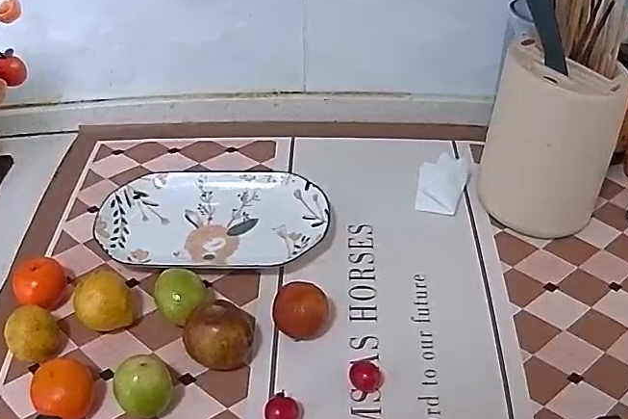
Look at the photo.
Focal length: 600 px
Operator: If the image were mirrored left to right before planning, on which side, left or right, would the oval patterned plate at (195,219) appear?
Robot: Right.
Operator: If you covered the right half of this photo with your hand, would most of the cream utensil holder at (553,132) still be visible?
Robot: No.
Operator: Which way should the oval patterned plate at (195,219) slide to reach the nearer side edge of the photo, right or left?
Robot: Left.
